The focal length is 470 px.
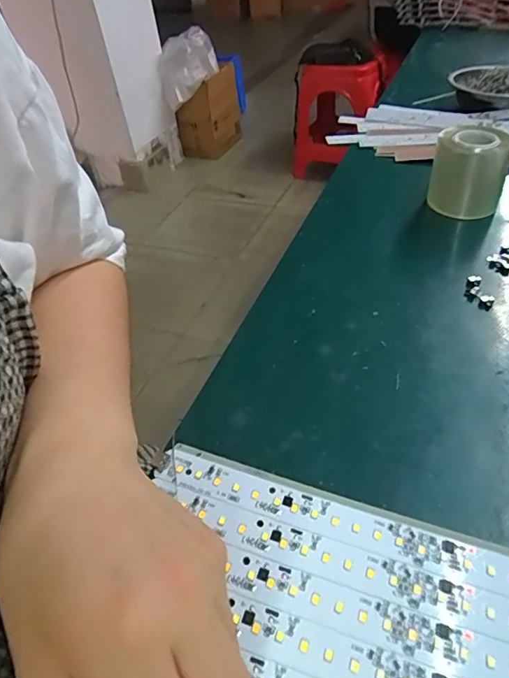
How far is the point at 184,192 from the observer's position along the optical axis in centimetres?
196.0

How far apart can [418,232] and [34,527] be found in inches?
14.68

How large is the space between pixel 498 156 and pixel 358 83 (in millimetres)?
1356

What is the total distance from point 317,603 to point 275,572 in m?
0.021

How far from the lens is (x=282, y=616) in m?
0.197

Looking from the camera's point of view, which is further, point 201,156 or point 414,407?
point 201,156

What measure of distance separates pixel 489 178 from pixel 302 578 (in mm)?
350

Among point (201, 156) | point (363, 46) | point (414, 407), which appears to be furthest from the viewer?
point (201, 156)

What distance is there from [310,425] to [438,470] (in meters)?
0.072

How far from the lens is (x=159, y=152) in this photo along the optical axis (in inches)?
78.28

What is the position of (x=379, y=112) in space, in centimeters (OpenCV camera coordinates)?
(15.8, -28.6, 56.8)

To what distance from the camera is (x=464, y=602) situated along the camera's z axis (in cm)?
19.6

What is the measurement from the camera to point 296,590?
0.203 metres

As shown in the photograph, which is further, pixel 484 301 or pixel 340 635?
pixel 484 301

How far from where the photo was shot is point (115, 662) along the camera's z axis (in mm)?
134

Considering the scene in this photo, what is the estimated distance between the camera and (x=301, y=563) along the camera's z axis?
21.1 cm

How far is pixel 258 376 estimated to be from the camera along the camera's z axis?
0.988 ft

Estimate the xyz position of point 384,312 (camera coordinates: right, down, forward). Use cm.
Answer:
(9.4, -2.0, 33.2)

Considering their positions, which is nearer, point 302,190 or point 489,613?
point 489,613

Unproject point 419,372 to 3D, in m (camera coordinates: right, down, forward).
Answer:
(0.106, 0.021, 0.292)

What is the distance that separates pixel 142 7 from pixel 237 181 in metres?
0.699

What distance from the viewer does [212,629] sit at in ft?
0.485

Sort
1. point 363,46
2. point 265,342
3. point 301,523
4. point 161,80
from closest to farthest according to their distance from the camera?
point 301,523
point 265,342
point 363,46
point 161,80
